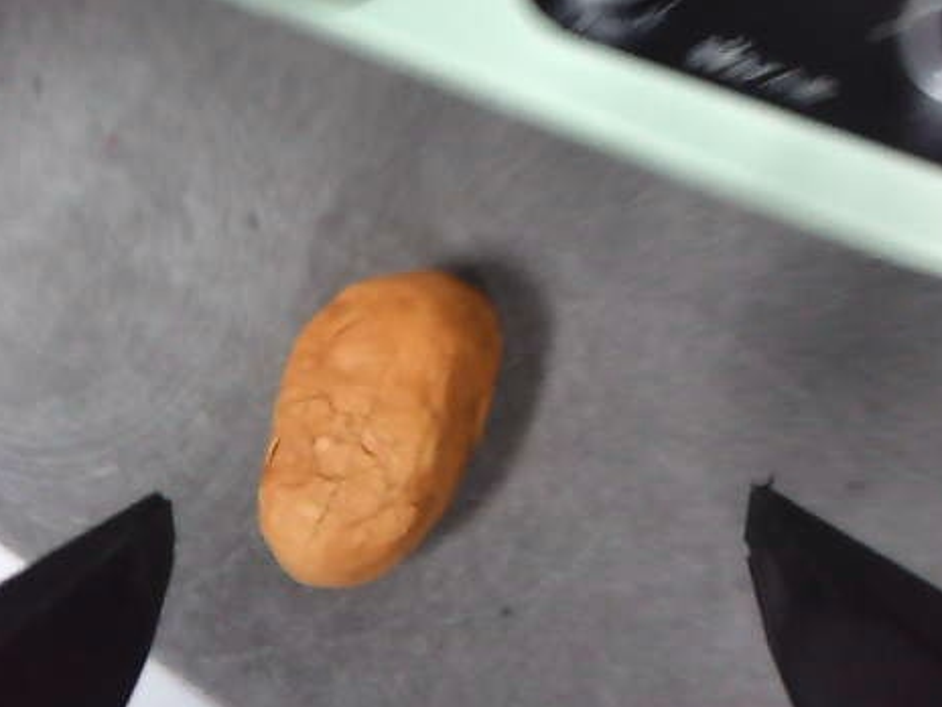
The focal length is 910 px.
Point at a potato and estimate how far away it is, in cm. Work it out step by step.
Position in the image: (390, 374)
Opposite edges: (326, 585), (422, 273)
Span in the image = √((422 − 326)² + (585 − 273)²) = 326 px
Actual span ≈ 8.6 cm
Distance = focal length × actual span ÷ span in the image = 910 × 8.6 ÷ 326 = 24.0 cm
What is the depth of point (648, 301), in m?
0.261
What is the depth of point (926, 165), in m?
0.190
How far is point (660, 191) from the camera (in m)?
0.264
